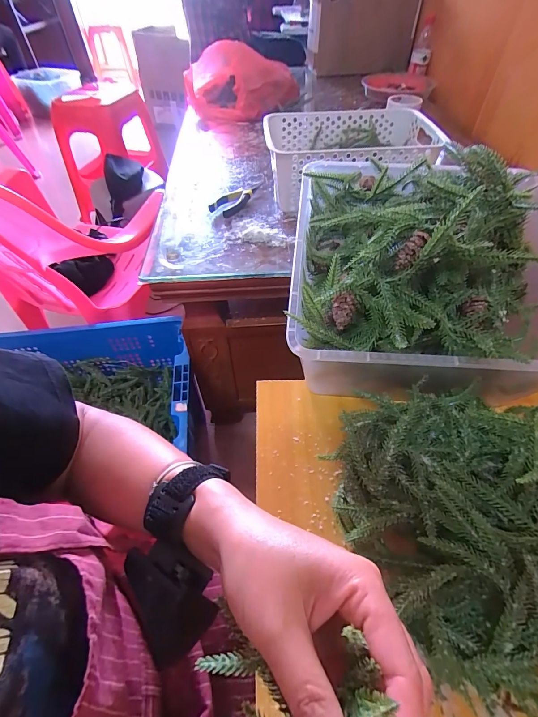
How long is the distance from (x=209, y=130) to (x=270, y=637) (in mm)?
1296

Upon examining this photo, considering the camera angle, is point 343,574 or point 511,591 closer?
point 343,574

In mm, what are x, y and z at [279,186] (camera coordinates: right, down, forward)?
(19, -327, 646)

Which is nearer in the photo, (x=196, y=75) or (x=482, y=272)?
(x=482, y=272)

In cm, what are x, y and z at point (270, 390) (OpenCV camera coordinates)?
(0.1, 4.2, 44.2)

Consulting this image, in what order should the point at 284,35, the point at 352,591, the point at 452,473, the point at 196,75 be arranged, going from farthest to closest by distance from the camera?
the point at 284,35 → the point at 196,75 → the point at 452,473 → the point at 352,591

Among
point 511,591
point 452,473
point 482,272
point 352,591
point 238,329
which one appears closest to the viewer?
point 352,591

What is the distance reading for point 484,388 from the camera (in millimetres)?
360

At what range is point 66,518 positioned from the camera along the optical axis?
0.700 feet

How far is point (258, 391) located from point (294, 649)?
0.31 metres

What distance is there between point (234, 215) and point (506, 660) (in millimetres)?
695

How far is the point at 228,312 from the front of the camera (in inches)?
26.71

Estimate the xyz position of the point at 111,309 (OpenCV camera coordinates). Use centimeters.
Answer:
(-41.3, -12.8, 88.8)

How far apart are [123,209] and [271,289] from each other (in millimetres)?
1013

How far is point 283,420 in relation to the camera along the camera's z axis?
41.2 cm

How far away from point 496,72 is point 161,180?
45.27 inches

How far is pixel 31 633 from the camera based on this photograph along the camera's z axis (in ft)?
0.54

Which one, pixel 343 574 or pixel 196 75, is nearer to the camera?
pixel 343 574

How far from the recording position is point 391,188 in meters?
0.38

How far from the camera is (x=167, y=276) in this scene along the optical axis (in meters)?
0.55

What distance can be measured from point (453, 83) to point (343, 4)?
0.71m

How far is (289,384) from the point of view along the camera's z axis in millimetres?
449

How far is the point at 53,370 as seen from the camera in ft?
0.93
